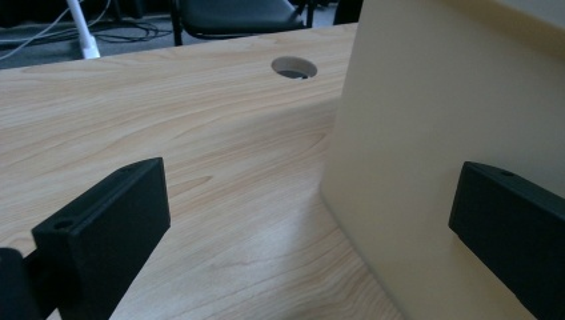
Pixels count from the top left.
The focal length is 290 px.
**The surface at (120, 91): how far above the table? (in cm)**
0.0 cm

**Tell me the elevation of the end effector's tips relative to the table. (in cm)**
6.4 cm

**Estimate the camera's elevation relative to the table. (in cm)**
14.8 cm

